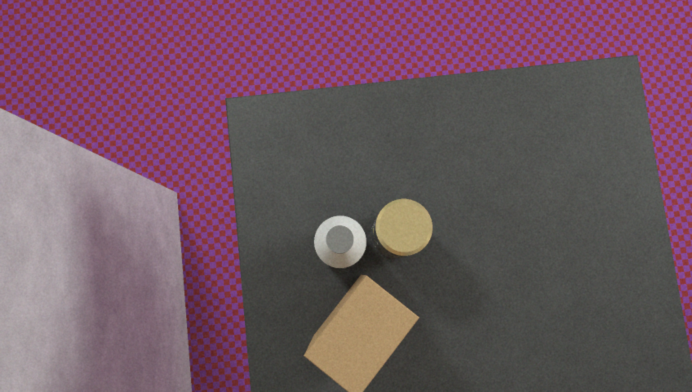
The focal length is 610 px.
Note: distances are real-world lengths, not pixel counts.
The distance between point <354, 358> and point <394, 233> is 15.9 centimetres.
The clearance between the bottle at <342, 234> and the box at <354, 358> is 1.7 centimetres.
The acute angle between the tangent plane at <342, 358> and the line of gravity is 90 deg.
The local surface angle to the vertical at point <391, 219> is 90 deg.
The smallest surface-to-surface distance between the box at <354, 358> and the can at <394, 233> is 3.9 centimetres.
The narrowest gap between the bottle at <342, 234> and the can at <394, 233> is 1.3 centimetres.
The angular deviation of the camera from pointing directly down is 7 deg.
